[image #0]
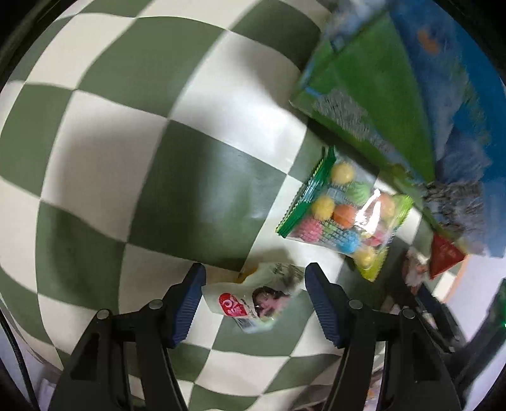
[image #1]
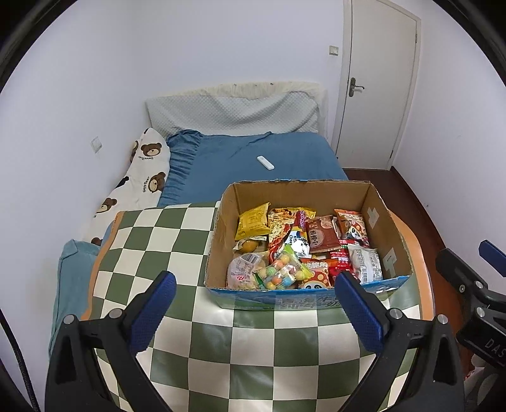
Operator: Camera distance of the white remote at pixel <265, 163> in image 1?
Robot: The camera is 1292 mm from the white remote at pixel <265, 163> in image 1.
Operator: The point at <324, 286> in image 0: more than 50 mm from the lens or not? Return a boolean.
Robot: true
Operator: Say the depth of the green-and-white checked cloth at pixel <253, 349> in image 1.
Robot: Estimated at 296 mm.
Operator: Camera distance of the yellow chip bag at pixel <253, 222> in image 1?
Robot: It's 427 mm away.
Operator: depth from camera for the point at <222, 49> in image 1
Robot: Looks like 1111 mm.
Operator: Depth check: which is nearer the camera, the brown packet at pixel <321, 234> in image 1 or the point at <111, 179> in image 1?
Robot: That would be the brown packet at pixel <321, 234> in image 1.
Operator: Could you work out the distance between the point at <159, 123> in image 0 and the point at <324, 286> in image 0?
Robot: About 129 mm apart.
